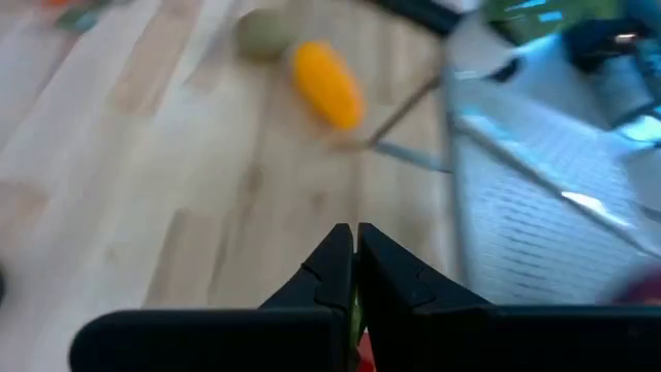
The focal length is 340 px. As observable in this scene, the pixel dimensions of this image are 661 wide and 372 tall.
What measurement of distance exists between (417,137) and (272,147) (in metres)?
0.200

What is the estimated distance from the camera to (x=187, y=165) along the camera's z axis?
30.6cm

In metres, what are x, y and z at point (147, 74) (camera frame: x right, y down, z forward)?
(-0.178, -0.107, 0.329)

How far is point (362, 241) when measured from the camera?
0.092 m

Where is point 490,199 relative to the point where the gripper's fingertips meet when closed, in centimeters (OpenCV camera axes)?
(10.6, -0.7, 13.3)

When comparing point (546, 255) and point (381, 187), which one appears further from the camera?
point (381, 187)

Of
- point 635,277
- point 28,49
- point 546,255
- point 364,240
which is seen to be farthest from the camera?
point 28,49

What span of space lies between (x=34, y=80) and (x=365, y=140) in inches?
12.64

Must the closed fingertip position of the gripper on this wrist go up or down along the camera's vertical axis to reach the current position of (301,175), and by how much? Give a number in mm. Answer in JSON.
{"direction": "up", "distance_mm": 28}

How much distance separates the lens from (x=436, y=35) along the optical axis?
0.575 metres

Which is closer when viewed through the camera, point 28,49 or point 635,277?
point 635,277

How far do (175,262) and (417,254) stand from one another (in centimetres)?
24.0

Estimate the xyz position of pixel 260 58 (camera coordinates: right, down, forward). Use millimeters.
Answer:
(-77, -144, 385)

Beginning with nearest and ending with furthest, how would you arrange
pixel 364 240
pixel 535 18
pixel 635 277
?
pixel 364 240 → pixel 635 277 → pixel 535 18

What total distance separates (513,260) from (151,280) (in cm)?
26.4

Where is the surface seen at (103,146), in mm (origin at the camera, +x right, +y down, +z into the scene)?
(-190, -32, 284)

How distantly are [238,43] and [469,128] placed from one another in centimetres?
25.9

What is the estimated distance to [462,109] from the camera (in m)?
0.264

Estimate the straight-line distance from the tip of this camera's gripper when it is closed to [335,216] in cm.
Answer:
23.6

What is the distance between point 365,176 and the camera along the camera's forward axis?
1.251 feet

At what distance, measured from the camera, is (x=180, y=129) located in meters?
0.318

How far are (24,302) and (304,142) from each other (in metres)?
0.261

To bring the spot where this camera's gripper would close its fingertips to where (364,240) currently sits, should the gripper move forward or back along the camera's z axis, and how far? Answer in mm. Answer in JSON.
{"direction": "back", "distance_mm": 18}

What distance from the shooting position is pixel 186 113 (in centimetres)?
32.8

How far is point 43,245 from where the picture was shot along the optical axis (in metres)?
0.239

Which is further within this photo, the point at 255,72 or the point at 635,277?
the point at 255,72

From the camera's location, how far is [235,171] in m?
0.323
